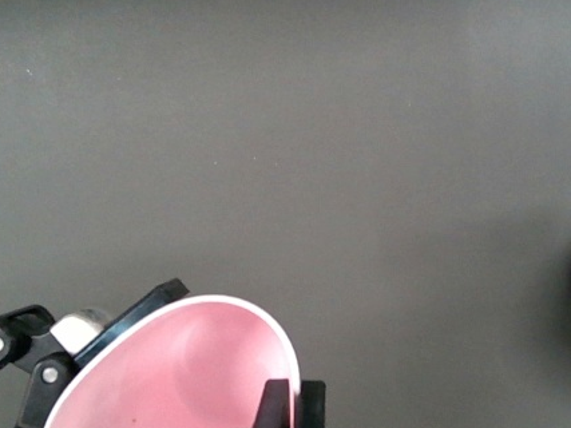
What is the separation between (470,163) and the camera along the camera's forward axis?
54.6 cm

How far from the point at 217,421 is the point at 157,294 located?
65 millimetres

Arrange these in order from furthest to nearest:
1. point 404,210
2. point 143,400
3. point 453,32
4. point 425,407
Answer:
point 425,407 → point 404,210 → point 453,32 → point 143,400

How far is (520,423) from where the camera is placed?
61.3 cm

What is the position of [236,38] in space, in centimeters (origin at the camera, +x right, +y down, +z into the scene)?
(-4.9, -17.6, 53.1)

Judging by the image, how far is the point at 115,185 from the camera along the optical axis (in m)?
0.571

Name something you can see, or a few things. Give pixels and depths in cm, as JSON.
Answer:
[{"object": "cup", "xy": [167, 380], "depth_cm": 20.0}]

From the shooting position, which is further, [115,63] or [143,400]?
[115,63]

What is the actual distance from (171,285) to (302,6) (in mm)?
413

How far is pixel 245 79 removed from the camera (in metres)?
0.539

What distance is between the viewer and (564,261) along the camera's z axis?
0.564 m

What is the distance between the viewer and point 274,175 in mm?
559

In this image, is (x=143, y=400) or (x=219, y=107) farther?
(x=219, y=107)

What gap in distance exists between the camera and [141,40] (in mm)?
536

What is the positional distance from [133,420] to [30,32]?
482 millimetres

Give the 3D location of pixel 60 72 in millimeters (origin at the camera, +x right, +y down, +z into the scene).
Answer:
(-229, -144, 548)

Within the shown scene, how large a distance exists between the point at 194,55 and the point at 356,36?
0.165 metres

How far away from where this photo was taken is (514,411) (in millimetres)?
610
